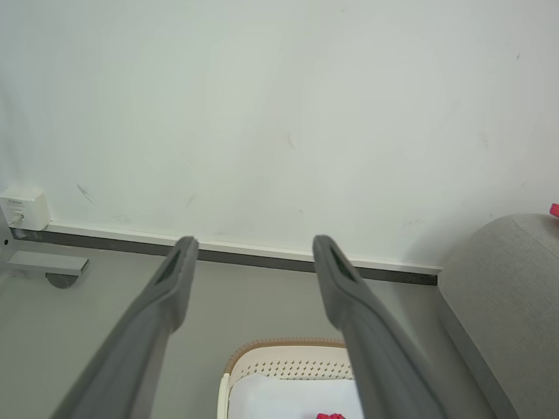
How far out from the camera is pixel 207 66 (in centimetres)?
54.2

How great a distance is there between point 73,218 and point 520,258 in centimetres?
98.7

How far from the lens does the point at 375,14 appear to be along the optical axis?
1.724 ft

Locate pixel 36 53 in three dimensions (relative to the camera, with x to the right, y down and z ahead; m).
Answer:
(-0.466, -0.303, 0.495)

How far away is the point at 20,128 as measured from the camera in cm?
56.0

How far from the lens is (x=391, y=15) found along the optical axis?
0.529m

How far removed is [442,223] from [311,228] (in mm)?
339

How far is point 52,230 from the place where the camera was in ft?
2.211

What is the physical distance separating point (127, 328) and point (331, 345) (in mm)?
468

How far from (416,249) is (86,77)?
0.894 metres

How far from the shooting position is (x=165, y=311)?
0.074 metres

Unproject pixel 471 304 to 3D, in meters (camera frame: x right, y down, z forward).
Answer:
(0.397, 0.198, 0.612)

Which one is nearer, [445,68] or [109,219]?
[445,68]

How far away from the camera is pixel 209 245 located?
0.751 meters

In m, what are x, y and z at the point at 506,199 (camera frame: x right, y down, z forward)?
(0.561, -0.024, 0.752)

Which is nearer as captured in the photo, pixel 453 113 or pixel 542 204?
pixel 453 113

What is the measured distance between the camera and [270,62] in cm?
54.9

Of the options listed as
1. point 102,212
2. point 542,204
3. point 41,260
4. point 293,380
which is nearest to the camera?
point 293,380

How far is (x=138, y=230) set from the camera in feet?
2.355

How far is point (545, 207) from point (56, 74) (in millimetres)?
1179

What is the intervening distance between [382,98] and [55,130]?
27.44 inches

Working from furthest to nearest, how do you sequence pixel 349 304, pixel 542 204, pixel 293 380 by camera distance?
pixel 542 204 > pixel 293 380 > pixel 349 304
